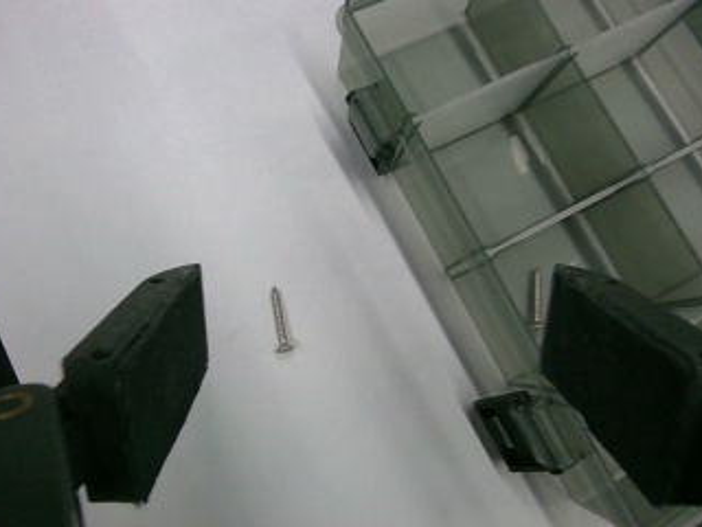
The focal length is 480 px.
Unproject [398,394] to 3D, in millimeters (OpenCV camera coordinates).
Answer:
(17, 48, 177)

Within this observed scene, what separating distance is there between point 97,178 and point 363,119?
0.342ft

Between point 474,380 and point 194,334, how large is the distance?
0.400 feet

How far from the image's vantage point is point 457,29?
20.6 cm

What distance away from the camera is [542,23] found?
16.8 centimetres

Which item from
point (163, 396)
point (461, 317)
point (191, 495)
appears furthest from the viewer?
point (461, 317)

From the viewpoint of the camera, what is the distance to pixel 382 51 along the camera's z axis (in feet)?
0.659

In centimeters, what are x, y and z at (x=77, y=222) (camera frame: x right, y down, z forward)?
(-10.3, -1.5, 17.6)

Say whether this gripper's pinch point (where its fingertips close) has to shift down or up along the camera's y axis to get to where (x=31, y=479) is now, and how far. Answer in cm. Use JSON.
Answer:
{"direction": "down", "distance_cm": 1.7}

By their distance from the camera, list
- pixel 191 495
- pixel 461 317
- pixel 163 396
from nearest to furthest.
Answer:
pixel 163 396 < pixel 191 495 < pixel 461 317

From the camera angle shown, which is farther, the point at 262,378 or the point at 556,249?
the point at 556,249

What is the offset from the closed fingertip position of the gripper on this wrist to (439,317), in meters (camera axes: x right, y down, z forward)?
(0.029, 0.014, 0.072)

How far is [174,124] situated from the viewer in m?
0.187

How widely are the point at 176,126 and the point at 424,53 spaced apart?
0.108 metres

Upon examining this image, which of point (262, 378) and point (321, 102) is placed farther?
point (321, 102)

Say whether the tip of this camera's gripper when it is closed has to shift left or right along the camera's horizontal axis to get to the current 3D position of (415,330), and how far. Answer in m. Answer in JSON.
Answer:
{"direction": "right", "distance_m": 0.020}

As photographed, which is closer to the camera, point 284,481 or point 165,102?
point 284,481

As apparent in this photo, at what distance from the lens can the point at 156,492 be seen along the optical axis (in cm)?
16.2

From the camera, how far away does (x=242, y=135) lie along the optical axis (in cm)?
18.9

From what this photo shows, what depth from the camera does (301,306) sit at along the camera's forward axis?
0.179 metres

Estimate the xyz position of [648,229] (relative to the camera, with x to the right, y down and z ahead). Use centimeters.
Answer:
(10.2, -1.2, 16.8)

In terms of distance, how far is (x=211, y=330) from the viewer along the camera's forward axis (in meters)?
0.174

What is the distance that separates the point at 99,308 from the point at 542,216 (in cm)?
17.6

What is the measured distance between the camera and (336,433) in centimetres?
17.2

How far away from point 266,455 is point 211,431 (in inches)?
0.84

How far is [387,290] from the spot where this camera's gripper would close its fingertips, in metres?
0.072

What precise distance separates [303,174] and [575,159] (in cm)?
10.5
